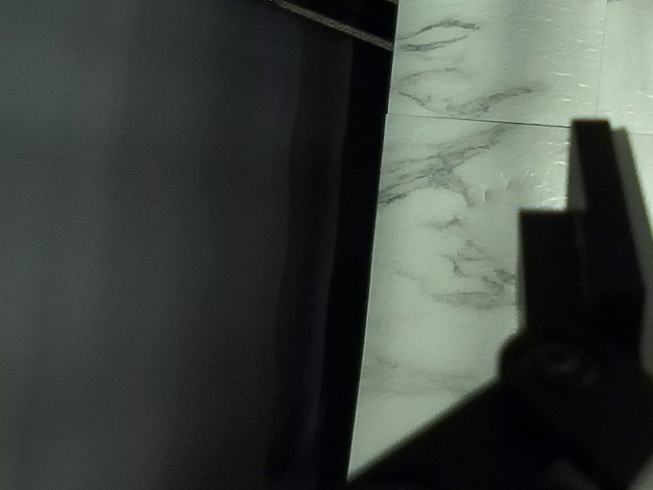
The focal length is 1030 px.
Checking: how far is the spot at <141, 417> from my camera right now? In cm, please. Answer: About 73 centimeters
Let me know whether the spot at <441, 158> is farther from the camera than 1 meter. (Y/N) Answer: N
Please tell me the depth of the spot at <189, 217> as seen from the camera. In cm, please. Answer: About 76 centimeters
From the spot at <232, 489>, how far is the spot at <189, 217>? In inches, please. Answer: About 9 inches
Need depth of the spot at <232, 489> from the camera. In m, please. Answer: About 0.84 meters
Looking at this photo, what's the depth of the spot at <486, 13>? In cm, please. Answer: About 73 centimeters
